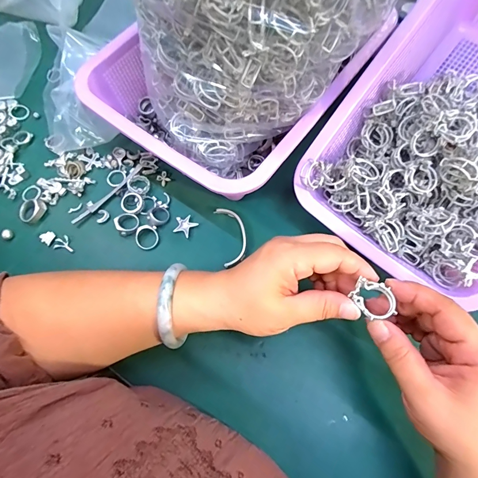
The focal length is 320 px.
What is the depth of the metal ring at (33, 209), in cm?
35.0
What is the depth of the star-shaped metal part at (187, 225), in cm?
34.2
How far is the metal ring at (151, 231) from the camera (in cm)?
33.4
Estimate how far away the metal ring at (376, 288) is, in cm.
22.6
